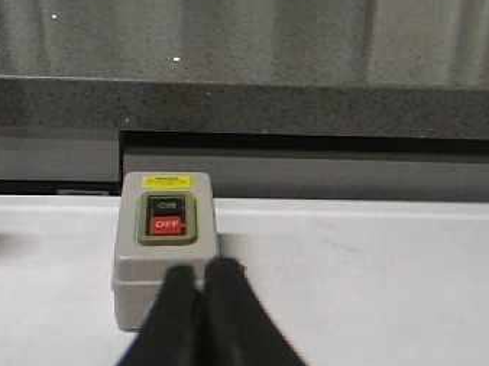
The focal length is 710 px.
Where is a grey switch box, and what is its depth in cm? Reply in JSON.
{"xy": [167, 226], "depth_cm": 40.4}
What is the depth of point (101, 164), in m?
0.538
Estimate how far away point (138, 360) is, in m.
0.083
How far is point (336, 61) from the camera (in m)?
0.548
